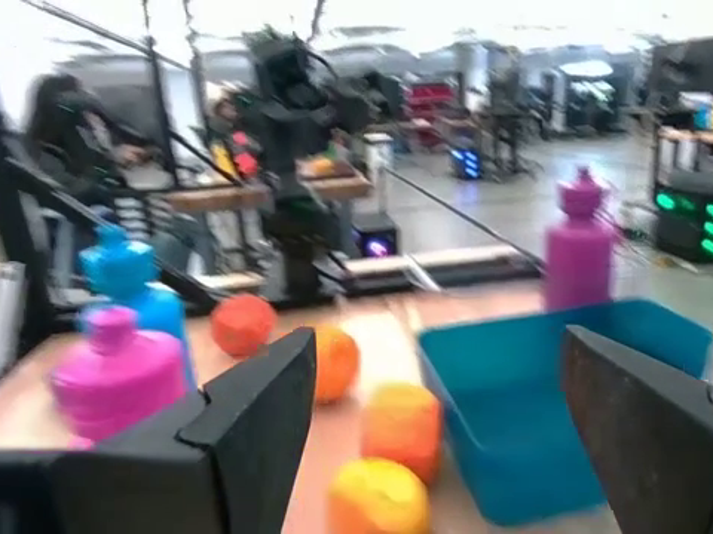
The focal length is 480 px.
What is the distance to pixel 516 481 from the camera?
298 millimetres

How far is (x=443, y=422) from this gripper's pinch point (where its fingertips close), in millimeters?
290

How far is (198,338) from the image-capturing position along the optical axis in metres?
0.65

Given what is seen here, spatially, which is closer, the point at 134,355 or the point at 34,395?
the point at 134,355

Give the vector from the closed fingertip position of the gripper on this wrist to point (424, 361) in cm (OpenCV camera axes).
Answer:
(3.9, 6.4, 30.7)

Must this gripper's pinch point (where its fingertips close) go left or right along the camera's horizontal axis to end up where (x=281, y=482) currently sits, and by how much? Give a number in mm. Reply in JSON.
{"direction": "left", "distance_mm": 33}

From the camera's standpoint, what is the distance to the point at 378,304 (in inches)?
27.74

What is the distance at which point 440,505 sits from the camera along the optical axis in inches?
13.34

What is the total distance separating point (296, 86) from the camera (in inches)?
19.43

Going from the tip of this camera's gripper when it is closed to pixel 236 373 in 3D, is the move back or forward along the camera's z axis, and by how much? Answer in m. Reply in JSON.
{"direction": "back", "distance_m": 0.025}

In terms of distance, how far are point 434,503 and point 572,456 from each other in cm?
10.5

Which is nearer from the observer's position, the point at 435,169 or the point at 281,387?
the point at 281,387

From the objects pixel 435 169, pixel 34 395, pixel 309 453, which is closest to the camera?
pixel 309 453

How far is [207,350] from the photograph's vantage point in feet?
2.00

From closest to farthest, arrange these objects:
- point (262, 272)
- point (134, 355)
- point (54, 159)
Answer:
point (134, 355)
point (262, 272)
point (54, 159)

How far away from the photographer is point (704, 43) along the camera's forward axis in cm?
325.4

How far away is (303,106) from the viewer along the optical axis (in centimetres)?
49.3

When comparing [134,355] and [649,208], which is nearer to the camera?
[134,355]

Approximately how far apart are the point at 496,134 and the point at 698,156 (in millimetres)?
2561

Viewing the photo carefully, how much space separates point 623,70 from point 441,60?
2092 mm

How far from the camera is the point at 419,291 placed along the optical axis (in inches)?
28.86

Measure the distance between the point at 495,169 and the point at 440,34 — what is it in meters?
1.67

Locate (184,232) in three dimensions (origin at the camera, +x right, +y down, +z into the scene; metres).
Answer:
(-0.740, -0.152, 2.166)

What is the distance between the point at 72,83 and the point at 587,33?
17.371ft

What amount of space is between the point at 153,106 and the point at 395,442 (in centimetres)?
204.9

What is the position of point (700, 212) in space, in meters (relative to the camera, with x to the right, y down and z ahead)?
(2.246, -0.354, 2.956)

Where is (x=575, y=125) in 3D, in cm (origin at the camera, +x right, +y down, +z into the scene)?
(258.8, -167.7, 547.8)
